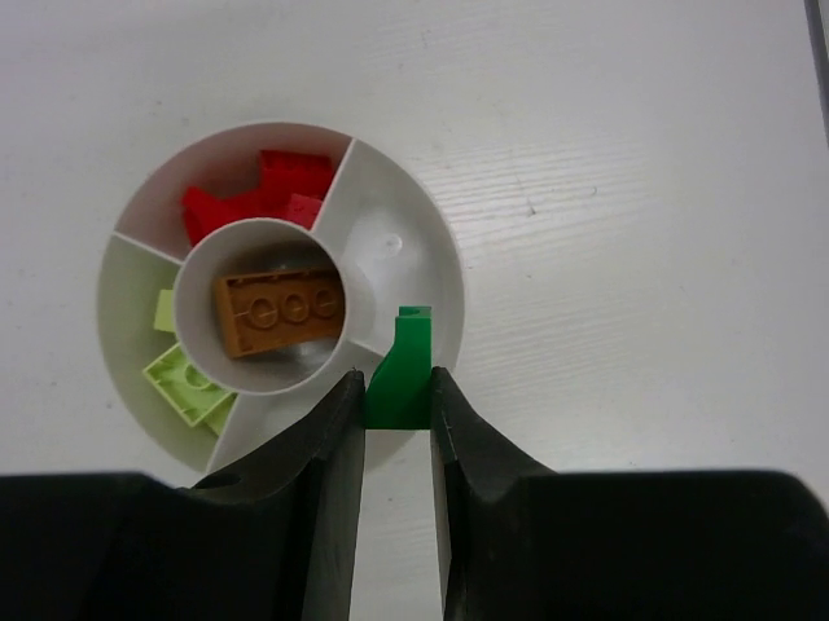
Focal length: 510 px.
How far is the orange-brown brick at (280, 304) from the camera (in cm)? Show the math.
Actual size ~ 3.1 cm
Endpoints: (275, 272), (287, 345)
Size in pixels = sqrt((287 - 275)**2 + (345 - 272)**2) = 74 px
Distance = focal length * actual size / size in pixels = 510 * 3.1 / 74 = 21.4 cm
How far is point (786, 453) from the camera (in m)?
0.295
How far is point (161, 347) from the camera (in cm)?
23.1
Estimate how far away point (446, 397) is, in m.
0.116
